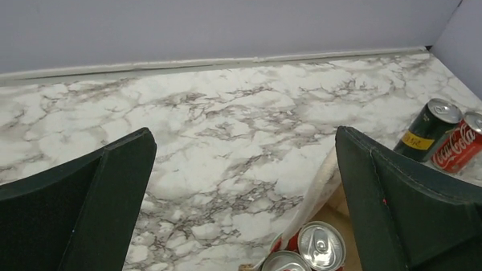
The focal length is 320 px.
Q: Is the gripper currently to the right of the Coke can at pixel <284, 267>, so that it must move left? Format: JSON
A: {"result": false}
